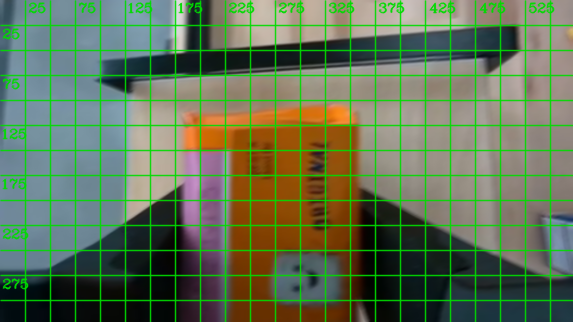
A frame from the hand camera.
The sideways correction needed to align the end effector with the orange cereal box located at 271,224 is 3 millimeters left.
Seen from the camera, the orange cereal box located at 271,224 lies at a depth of 77 millimeters.
